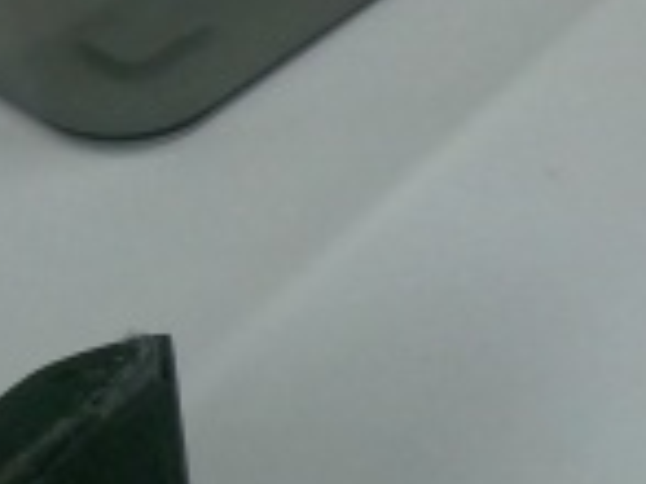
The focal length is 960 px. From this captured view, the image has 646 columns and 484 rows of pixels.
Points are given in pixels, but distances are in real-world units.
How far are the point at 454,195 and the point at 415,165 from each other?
11 mm

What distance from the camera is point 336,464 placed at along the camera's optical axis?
5.96 inches

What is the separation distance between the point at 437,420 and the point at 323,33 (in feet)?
0.334

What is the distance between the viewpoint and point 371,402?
0.158 m

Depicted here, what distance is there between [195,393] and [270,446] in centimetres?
1.6

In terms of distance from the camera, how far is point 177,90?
20.8cm

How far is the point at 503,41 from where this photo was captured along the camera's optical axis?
0.716ft

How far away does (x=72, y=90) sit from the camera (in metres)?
0.210

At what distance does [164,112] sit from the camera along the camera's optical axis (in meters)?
0.204

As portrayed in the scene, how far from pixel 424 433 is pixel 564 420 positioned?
0.92 inches

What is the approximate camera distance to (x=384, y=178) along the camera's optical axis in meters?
0.192

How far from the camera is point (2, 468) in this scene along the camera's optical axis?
0.071m

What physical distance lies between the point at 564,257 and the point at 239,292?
5.9 centimetres

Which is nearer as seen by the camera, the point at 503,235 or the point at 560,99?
the point at 503,235

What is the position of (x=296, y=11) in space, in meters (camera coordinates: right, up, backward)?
(-0.004, 0.051, -0.225)

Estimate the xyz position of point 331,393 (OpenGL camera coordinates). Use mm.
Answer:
(2, -25, -160)

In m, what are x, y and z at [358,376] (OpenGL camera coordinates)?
(0.006, -0.022, -0.162)

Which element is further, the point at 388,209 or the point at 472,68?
the point at 472,68

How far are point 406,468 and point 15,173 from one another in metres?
0.096

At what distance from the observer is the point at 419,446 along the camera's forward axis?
15.2 cm
